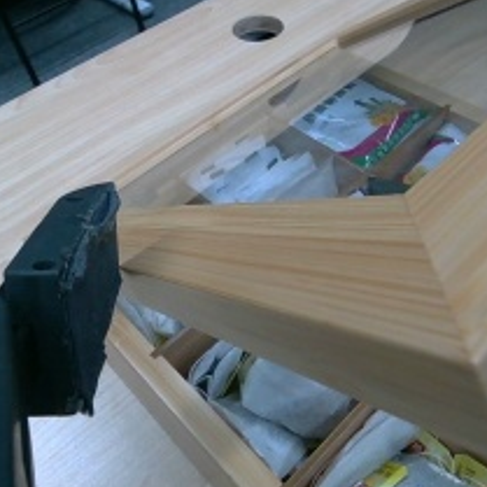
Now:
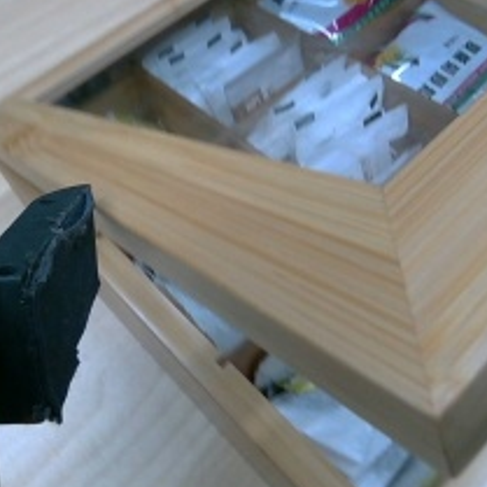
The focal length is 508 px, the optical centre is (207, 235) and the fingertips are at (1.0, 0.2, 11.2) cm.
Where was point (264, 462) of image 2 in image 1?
out of view
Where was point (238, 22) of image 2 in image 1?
[273, 140]
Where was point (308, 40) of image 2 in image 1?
[340, 162]
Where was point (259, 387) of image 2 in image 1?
out of view
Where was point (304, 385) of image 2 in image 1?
out of view
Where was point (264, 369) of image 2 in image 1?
out of view
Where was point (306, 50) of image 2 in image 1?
[338, 170]
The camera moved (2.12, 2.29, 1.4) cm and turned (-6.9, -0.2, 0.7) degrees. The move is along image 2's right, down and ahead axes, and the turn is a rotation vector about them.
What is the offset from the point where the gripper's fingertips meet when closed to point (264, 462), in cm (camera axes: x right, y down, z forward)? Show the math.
Match in image 1: out of view, so can't triangulate
Depth by eye ≈ 17.4 cm
Right of the camera = (x - centre x) · depth / focal length = (264 - 207) · 17.4 / 508 = 2.0 cm
Down from the camera = (y - centre y) · depth / focal length = (462 - 235) · 17.4 / 508 = 7.8 cm
Offset = (right, down, depth) - fingertips = (2.0, 7.8, 17.4) - (1.0, 0.2, 11.2) = (1.0, 7.6, 6.2) cm
Between the fingers? no
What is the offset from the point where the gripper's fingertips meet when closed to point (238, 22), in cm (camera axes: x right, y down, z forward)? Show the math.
Match in image 1: (273, 140)
Lens distortion: small
With the camera's turn undone = (273, 140) rotated by (6.9, 0.2, -0.7) degrees = (275, 74)
Shift in y = 74 - 22 = 52 px
Pixels from centre = 74 - 235 = -161 px
Depth = (focal length · move down - pixels from centre · move ahead) / shift = (508 · 2.29 - (-161) · 1.4) / 52 = (1163.32 - (-225.4)) / 52 = 1388.72 / 52 = 26.7 cm
Right of the camera = (x - centre x) · depth / focal length = (238 - 207) · 26.7 / 508 = 1.6 cm
Down from the camera = (y - centre y) · depth / focal length = (22 - 235) · 26.7 / 508 = -11.2 cm
Offset = (right, down, depth) - fingertips = (1.6, -11.2, 26.7) - (1.0, 0.2, 11.2) = (0.6, -11.4, 15.5) cm
Between the fingers? no
